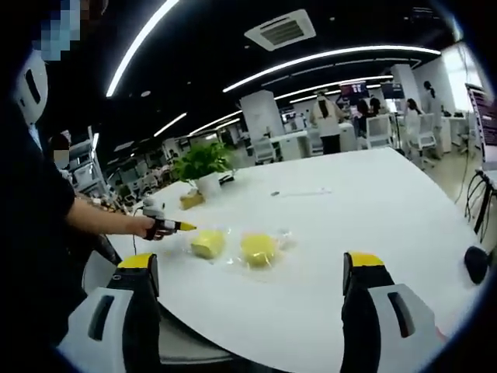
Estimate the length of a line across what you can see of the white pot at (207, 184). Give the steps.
Physical size ≈ 12.5 cm
Opposite edges: (199, 190), (218, 182)
Apparent size = √((218 - 199)² + (190 - 182)²) = 21 px
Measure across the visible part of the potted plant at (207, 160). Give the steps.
Physical size ≈ 27.2 cm
Opposite edges: (194, 182), (219, 143)
Apparent size = √((219 - 194)² + (182 - 143)²) = 46 px
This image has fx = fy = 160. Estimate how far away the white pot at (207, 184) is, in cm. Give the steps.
Distance = focal length × physical size / apparent size = 160 × 12.5 / 21 = 95.2 cm
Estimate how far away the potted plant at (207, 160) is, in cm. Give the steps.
Distance = focal length × physical size / apparent size = 160 × 27.2 / 46 = 94.6 cm
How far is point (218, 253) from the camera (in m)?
0.424
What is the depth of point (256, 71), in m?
3.460
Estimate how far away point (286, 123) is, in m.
5.381
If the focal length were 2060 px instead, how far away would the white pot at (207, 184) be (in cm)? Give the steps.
Distance = focal length × physical size / apparent size = 2060 × 12.5 / 21 = 1226.2 cm
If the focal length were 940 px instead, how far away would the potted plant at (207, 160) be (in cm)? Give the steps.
Distance = focal length × physical size / apparent size = 940 × 27.2 / 46 = 555.8 cm
